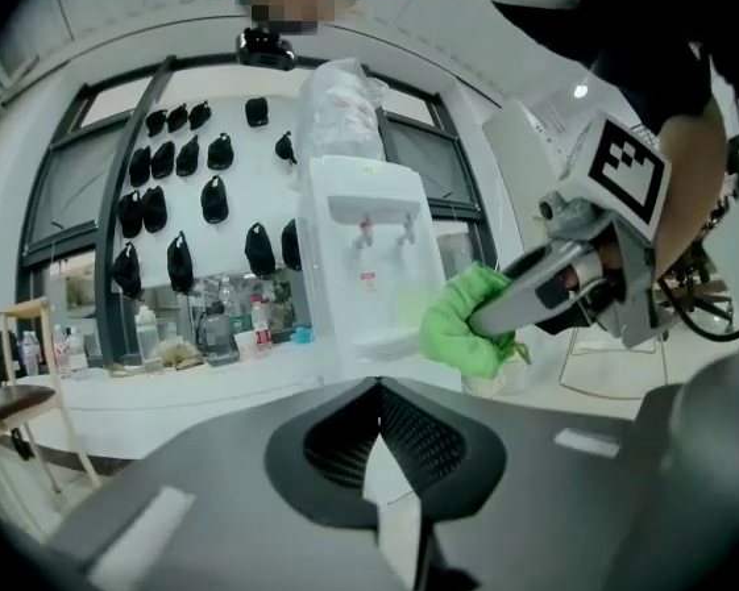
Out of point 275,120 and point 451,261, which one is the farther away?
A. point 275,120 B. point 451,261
B. point 451,261

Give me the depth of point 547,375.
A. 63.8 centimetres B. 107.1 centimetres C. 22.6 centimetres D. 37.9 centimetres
A. 63.8 centimetres

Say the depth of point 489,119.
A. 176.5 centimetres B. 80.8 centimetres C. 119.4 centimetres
C. 119.4 centimetres

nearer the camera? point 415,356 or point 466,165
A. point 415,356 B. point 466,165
A. point 415,356

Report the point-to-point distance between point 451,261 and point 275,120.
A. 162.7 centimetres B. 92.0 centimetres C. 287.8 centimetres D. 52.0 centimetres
A. 162.7 centimetres

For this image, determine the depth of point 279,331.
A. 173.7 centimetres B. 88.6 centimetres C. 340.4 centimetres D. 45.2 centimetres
B. 88.6 centimetres

